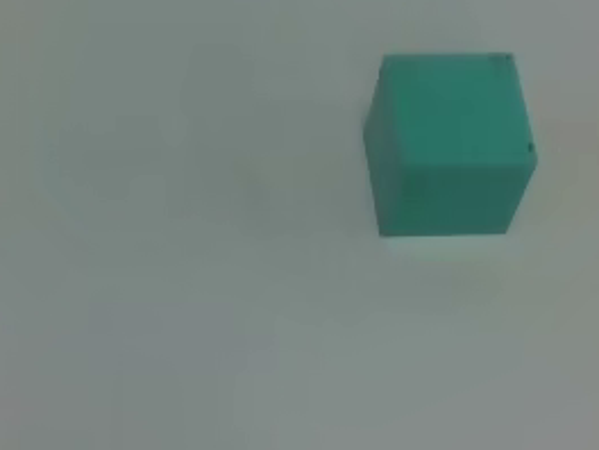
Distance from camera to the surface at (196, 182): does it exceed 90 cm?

no

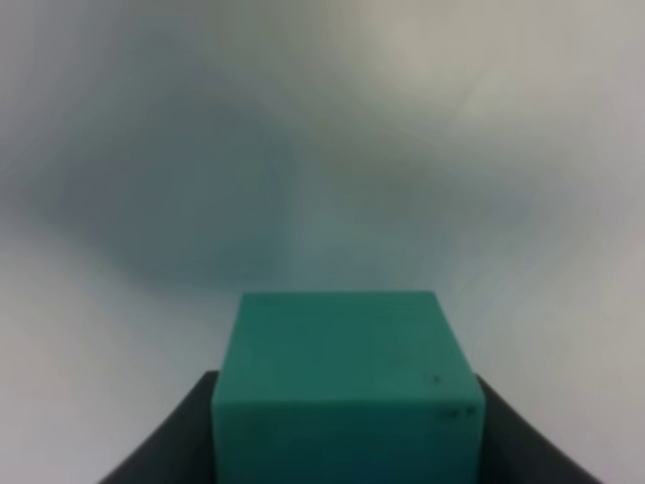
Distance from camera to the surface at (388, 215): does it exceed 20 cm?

no

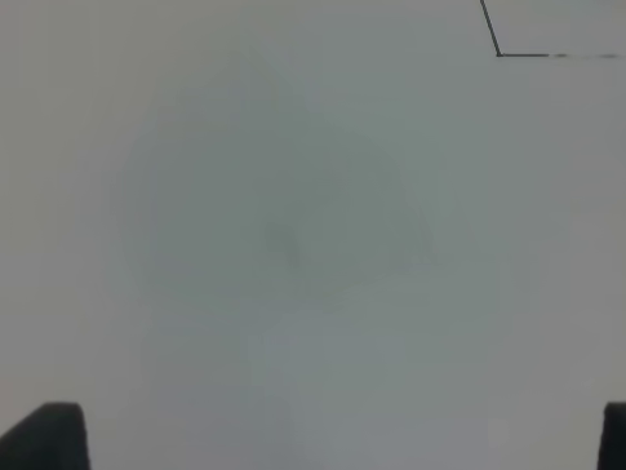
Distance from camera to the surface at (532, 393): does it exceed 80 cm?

no

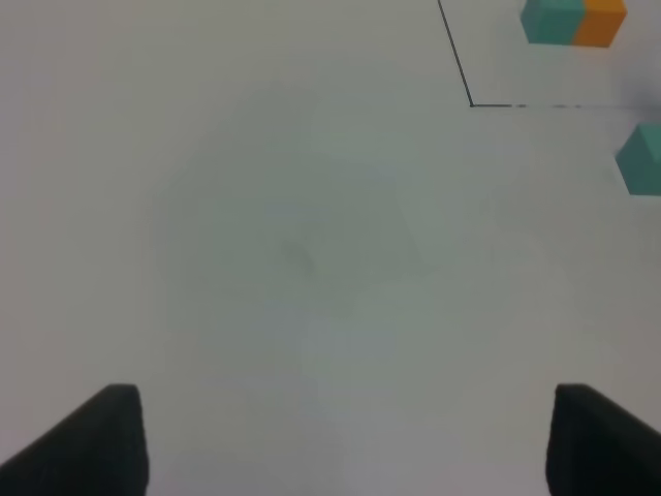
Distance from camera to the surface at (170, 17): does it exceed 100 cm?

no

